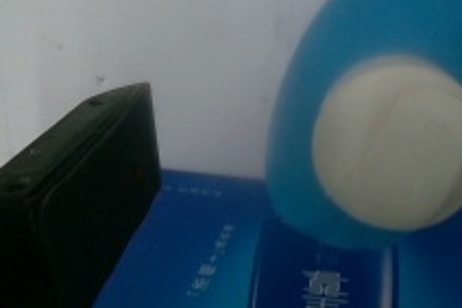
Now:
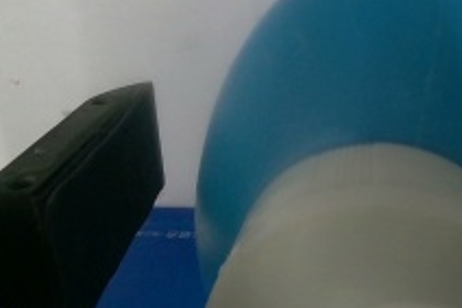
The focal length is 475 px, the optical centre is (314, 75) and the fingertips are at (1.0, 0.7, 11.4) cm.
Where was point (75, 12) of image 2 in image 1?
out of view
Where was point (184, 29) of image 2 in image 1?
[214, 17]
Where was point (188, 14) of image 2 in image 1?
[219, 5]
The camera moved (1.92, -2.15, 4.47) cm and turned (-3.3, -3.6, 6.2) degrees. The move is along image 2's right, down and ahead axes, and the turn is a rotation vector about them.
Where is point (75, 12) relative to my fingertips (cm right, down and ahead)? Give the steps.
Match in image 1: out of view, so can't triangulate
Depth ≈ 23.8 cm
Right of the camera = (x − centre x) × depth / focal length = (75 − 314) × 23.8 / 475 = -12.0 cm
Down from the camera = (y − centre y) × depth / focal length = (12 − 75) × 23.8 / 475 = -3.2 cm
Offset = (right, down, depth) − fingertips = (-12.0, -3.2, 23.8) − (1.0, 0.7, 11.4) = (-13.0, -3.9, 12.4) cm
Would closing now pinch that exact spot? no
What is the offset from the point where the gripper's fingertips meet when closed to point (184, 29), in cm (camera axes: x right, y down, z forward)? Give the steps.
Match in image 1: (214, 17)
Lens distortion: small
Without the rotation = (214, 17) rotated by (3.3, 3.6, -6.2) degrees = (237, -1)
Shift in x = 237 − 184 = 53 px
Pixels from centre = 237 − 314 = -77 px
Depth = (focal length × move right − pixels from centre × move ahead) / shift = (475 × 1.92 − (-77) × 4.47) / 53 = (912 − (-344.19)) / 53 = 1256.19 / 53 = 23.7 cm
Right of the camera = (x − centre x) × depth / focal length = (184 − 314) × 23.7 / 475 = -6.5 cm
Down from the camera = (y − centre y) × depth / focal length = (29 − 75) × 23.7 / 475 = -2.3 cm
Offset = (right, down, depth) − fingertips = (-6.5, -2.3, 23.7) − (1.0, 0.7, 11.4) = (-7.5, -3.0, 12.3) cm
Would closing now pinch that exact spot? no
